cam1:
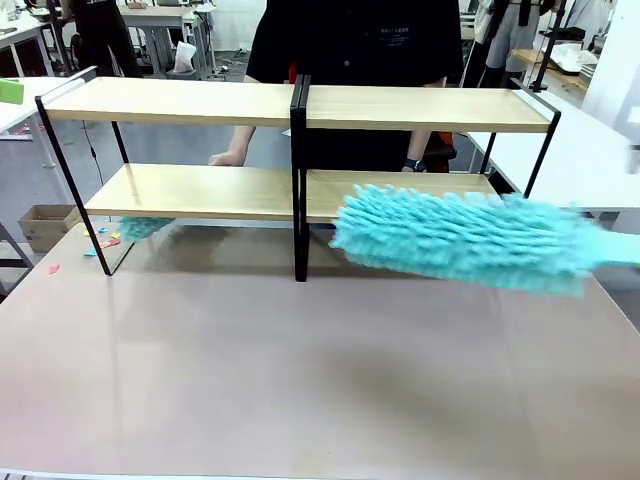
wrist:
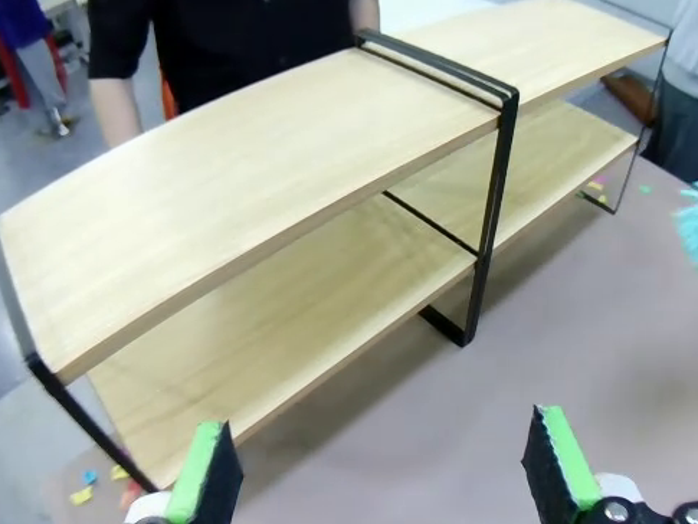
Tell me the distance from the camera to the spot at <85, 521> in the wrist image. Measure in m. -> 0.500 meters
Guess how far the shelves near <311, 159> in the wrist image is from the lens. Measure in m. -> 0.384 meters
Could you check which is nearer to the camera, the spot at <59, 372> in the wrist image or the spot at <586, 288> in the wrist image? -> the spot at <59, 372> in the wrist image
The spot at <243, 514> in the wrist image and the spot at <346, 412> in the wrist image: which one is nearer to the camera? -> the spot at <243, 514> in the wrist image
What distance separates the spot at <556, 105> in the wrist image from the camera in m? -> 0.790 meters
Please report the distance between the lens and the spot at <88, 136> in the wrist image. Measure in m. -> 2.874 meters
